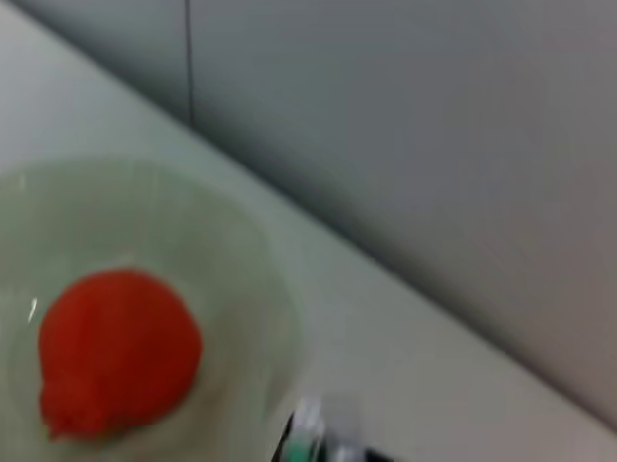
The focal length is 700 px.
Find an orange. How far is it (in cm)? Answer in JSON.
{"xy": [119, 351], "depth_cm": 34.1}
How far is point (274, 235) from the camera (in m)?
0.47
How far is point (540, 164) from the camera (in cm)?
36.1
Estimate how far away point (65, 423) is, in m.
0.34
